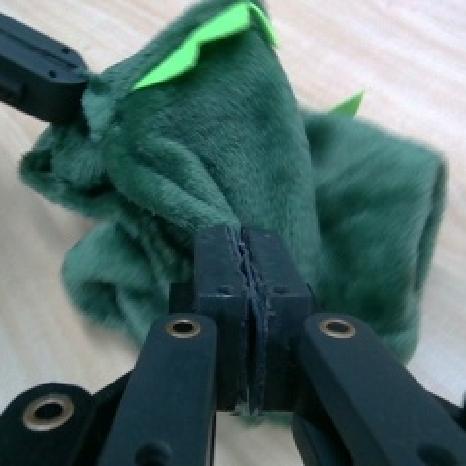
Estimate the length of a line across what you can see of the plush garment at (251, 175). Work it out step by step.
Real size ≈ 15.8 cm
Opposite edges: (24, 159), (444, 189)
Size in the image = √((444 - 24)² + (189 - 159)²) = 421 px
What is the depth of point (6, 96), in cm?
15.2
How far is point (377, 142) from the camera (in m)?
0.138
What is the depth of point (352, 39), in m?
0.270
